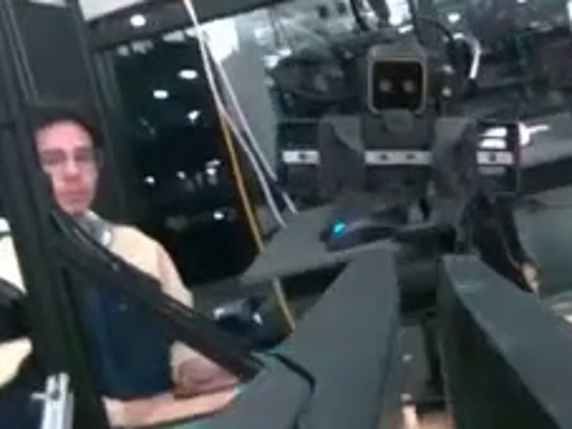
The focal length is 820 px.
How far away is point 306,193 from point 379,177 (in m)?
0.058

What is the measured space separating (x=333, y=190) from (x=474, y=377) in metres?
0.518

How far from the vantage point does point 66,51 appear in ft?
10.335

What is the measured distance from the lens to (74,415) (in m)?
0.812

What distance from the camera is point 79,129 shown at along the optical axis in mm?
1750

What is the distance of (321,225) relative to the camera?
5.007 feet

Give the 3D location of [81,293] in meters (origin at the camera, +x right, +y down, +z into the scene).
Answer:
(-0.195, 0.075, 0.819)

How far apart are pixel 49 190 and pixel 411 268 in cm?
35.4

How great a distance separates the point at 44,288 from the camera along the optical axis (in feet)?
2.615

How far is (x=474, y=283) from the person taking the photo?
0.095 meters

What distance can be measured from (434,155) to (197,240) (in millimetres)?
3297

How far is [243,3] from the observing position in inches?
144.30

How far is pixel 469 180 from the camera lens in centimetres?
59.1

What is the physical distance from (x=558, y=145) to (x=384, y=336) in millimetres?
1243

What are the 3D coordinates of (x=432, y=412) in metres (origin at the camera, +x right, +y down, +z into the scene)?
(0.135, 0.178, 0.755)

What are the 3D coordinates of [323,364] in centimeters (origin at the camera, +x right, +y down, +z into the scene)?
(0.4, 1.3, 7.5)

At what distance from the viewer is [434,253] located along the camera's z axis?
73.3cm
